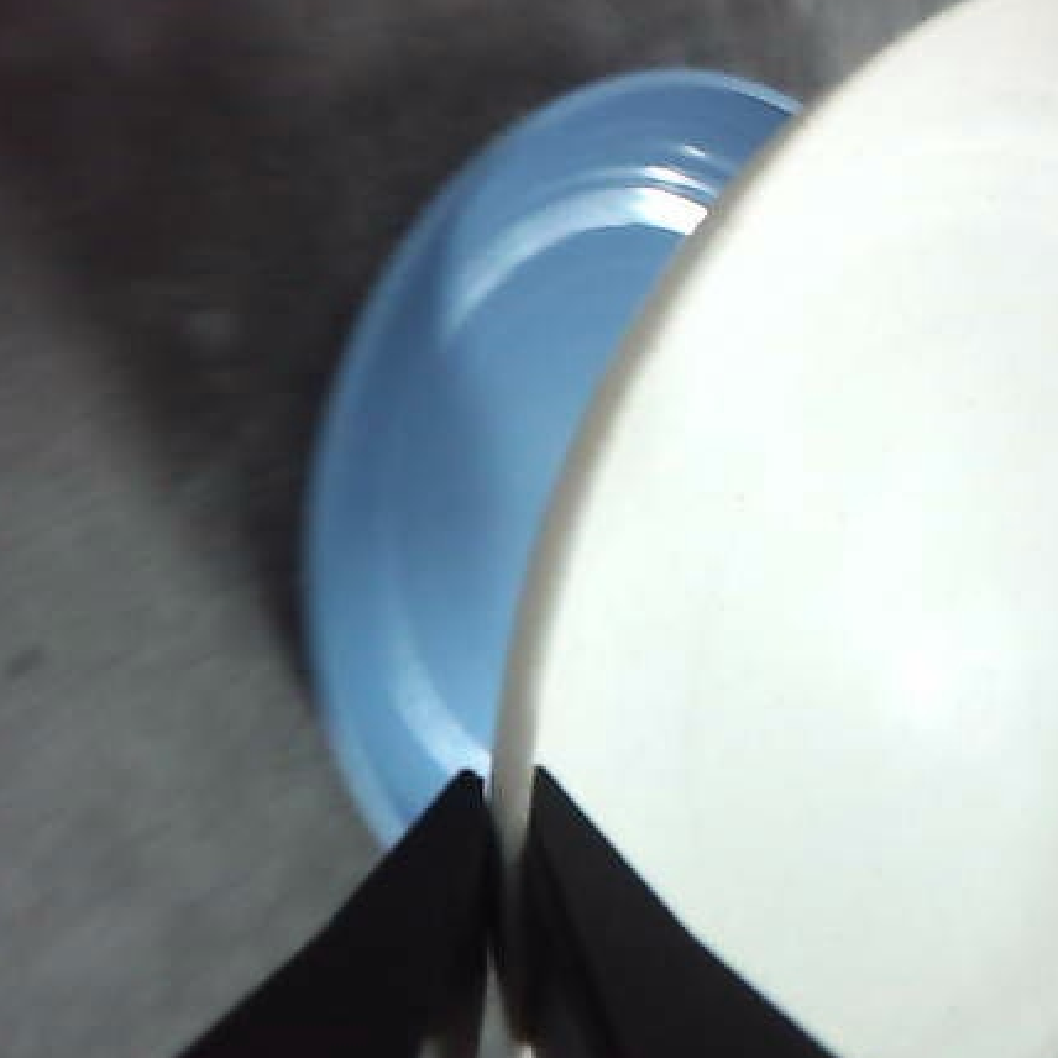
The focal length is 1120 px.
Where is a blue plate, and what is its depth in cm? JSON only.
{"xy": [495, 320], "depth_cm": 24.9}
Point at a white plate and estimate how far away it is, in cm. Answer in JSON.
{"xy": [896, 653], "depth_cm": 15.9}
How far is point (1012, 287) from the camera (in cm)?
15.5
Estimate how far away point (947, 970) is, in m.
0.18
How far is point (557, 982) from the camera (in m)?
0.09
